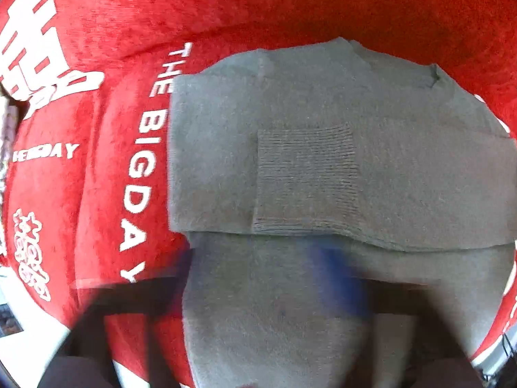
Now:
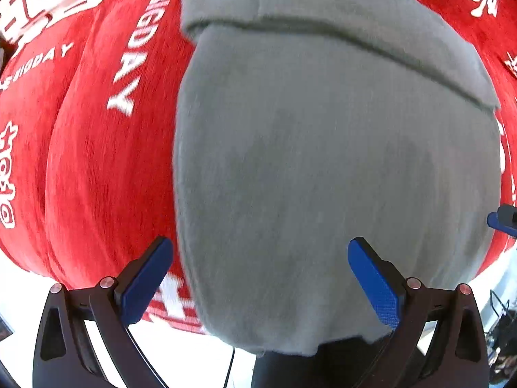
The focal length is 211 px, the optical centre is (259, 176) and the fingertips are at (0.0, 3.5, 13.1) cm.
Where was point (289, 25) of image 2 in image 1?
[288, 234]
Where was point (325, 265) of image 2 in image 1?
out of view
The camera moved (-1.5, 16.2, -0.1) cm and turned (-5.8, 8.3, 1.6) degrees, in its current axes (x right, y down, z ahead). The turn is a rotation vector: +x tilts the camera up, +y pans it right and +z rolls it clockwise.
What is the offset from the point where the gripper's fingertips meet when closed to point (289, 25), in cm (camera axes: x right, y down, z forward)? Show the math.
Match in image 1: (288, 234)
Lens distortion: too large to triangulate
Estimated depth ≈ 16.1 cm
Right of the camera ≈ 2.8 cm
Down from the camera ≈ -14.3 cm
From the fingertips = (right, down, depth) − fingertips = (2.8, -14.3, 16.1) − (0.0, 3.5, 13.1) = (2.8, -17.8, 3.0) cm
If I closed now, would that point be between the fingertips? no
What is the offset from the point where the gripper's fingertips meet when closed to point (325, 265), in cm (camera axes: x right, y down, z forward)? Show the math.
Match in image 1: out of view, so can't triangulate
Estimated depth ≈ 14.6 cm
Right of the camera ≈ 5.1 cm
Down from the camera ≈ 6.8 cm
From the fingertips = (right, down, depth) − fingertips = (5.1, 6.8, 14.6) − (0.0, 3.5, 13.1) = (5.1, 3.3, 1.5) cm
If I closed now, would that point be between the fingertips? no
